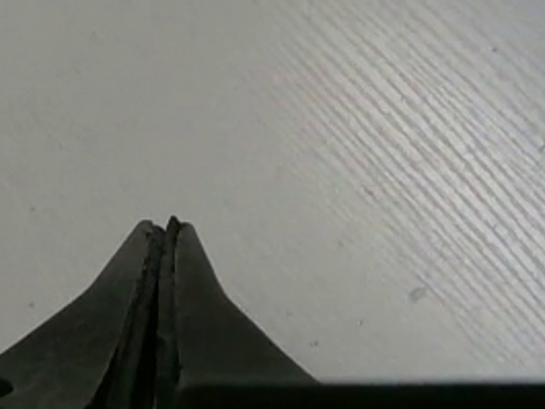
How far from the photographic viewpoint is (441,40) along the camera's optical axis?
11.75 inches

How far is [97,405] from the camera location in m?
0.07

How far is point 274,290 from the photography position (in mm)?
296

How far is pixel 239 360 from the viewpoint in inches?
3.39

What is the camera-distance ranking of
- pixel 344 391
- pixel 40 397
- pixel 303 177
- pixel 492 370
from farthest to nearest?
pixel 303 177
pixel 492 370
pixel 40 397
pixel 344 391

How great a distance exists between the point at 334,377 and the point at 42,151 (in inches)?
5.71

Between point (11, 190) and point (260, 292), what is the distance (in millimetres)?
111

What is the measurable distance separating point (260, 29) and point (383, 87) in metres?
0.05

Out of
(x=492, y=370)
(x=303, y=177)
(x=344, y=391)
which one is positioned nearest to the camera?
(x=344, y=391)

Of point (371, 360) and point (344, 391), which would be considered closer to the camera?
point (344, 391)

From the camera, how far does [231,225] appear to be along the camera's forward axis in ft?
0.99

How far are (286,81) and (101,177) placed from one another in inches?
3.23

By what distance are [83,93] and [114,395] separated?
0.26 m

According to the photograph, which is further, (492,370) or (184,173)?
(184,173)

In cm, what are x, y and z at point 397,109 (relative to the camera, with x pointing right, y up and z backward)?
(4.5, 3.5, -29.7)

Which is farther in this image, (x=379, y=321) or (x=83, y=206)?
(x=83, y=206)

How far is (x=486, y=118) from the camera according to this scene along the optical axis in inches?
11.48

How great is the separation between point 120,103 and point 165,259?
0.21 m

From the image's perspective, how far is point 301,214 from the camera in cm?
29.8

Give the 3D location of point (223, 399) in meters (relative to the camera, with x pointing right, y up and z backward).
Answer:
(-0.002, -0.008, -0.035)

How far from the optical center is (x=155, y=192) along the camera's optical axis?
0.31m

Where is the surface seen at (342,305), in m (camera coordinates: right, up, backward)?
(0.024, -0.035, -0.291)

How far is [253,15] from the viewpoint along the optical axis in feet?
1.03
